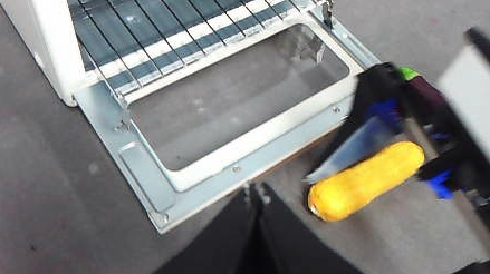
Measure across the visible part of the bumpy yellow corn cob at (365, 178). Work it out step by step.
Real size ≈ 3.4 cm
Opposite edges: (358, 164), (375, 197)
Size in pixels = √((375 - 358)² + (197 - 164)²) = 37 px
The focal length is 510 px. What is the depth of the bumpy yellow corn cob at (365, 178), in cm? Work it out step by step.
Distance = focal length · real size / size in pixels = 510 · 3.4 / 37 = 46.9 cm
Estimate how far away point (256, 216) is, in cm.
10.9
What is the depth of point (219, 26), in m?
0.55
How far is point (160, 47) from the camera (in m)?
0.51
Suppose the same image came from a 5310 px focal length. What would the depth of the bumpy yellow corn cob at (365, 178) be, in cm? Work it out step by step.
Distance = focal length · real size / size in pixels = 5310 · 3.4 / 37 = 487.9 cm
